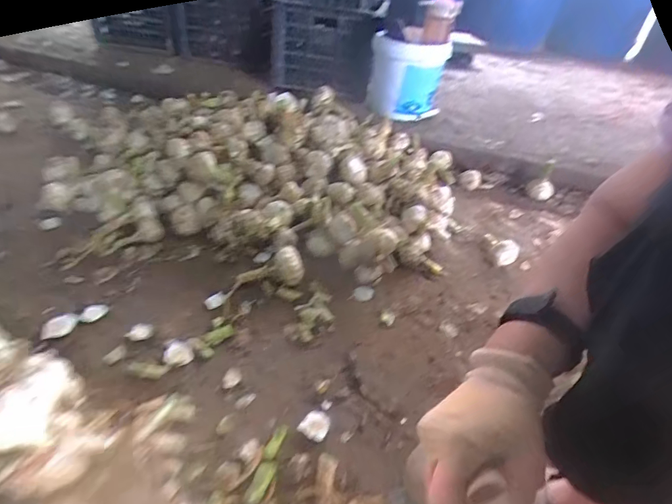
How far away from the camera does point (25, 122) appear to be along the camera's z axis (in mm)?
1119

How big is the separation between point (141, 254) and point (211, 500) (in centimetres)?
50.1

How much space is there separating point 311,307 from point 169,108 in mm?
826

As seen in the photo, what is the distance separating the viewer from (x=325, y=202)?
2.552ft

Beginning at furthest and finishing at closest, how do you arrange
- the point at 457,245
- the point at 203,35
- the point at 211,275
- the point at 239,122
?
the point at 203,35 → the point at 239,122 → the point at 457,245 → the point at 211,275

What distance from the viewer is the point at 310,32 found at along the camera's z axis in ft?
3.833

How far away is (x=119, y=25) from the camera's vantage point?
4.578ft

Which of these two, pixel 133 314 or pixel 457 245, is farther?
pixel 457 245

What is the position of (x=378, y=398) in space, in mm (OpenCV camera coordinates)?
(60, 209, 561)

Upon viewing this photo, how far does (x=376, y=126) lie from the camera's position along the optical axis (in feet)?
3.564

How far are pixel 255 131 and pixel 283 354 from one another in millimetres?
648

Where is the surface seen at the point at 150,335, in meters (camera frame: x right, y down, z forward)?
(-0.292, 0.132, 0.620)

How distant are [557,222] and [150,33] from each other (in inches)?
58.03

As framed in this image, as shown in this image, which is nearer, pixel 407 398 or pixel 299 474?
pixel 299 474

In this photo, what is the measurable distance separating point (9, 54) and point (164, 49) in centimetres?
52.6

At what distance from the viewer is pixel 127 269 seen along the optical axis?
753mm

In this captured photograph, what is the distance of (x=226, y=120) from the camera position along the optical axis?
3.173 feet

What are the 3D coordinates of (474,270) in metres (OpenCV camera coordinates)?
(0.289, 0.038, 0.823)

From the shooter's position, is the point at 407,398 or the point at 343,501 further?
the point at 407,398

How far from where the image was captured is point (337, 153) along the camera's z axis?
96.7 centimetres

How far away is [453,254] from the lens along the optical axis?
85.6cm

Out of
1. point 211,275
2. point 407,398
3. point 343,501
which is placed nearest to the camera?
point 343,501

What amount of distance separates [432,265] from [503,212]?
323 millimetres
